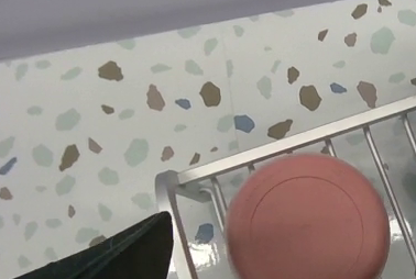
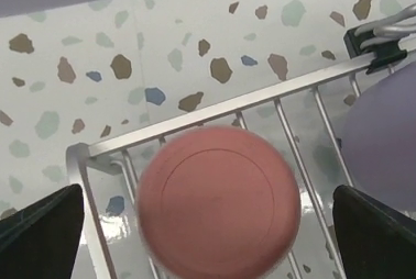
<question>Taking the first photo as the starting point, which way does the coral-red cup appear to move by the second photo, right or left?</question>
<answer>left</answer>
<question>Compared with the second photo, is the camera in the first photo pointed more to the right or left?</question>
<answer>left</answer>
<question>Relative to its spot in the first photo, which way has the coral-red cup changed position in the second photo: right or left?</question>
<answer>left</answer>
